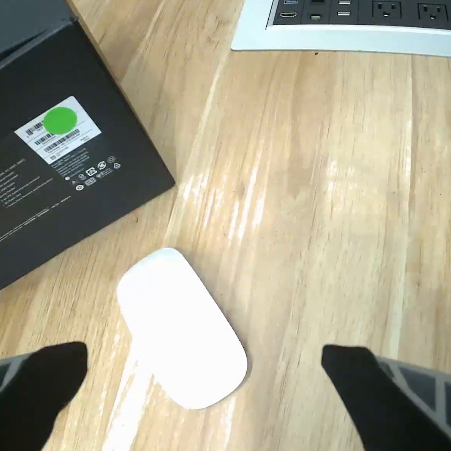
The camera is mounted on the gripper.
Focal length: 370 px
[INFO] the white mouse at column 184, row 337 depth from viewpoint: 25 cm.
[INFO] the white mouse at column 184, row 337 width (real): 7 cm.
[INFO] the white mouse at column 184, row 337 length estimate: 11 cm.
